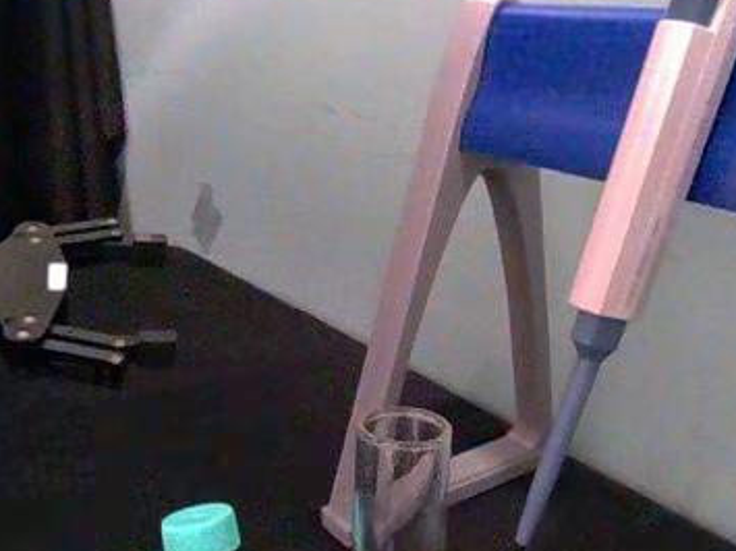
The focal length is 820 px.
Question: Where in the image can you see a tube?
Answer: x=399, y=479

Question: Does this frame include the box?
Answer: no

